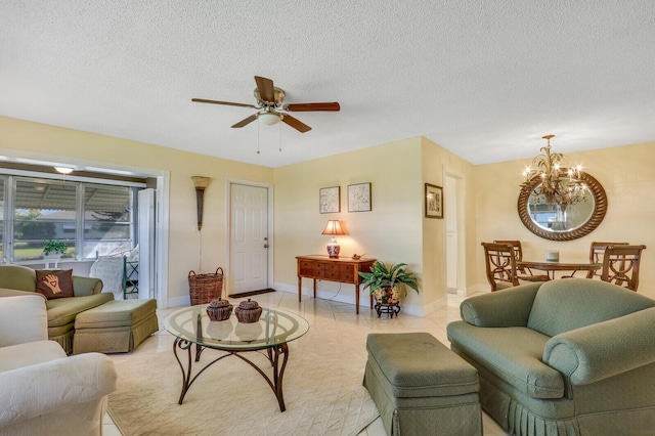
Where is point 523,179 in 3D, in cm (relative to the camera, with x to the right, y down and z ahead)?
(327, -64, 523)

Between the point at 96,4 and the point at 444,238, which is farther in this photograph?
the point at 444,238

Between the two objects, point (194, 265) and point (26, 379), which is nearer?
point (26, 379)

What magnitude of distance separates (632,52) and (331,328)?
137 inches

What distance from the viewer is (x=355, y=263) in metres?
4.18

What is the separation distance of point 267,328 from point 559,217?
4.91 meters

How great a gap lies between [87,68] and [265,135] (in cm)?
196

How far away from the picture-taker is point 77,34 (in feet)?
6.50

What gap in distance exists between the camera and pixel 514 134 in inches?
156

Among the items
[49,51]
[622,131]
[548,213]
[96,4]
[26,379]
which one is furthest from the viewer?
[548,213]

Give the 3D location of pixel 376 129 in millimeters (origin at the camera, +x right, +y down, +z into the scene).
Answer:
(592, -1078, 3814)

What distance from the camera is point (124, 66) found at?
2.34 metres

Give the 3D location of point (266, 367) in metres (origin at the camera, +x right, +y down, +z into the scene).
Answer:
(-0.50, 1.23, 2.57)

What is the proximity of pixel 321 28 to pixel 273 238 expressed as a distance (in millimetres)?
4439

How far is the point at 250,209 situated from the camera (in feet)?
18.7

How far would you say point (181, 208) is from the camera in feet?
15.5

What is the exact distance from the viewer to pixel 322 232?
196 inches

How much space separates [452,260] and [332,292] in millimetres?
2270

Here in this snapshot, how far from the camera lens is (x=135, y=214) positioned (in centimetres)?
638

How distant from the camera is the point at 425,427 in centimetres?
160

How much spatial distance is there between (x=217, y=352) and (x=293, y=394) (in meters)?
1.02

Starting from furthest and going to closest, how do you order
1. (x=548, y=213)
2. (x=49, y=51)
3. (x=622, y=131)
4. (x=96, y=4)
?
(x=548, y=213) > (x=622, y=131) > (x=49, y=51) > (x=96, y=4)

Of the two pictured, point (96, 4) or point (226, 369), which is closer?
point (96, 4)
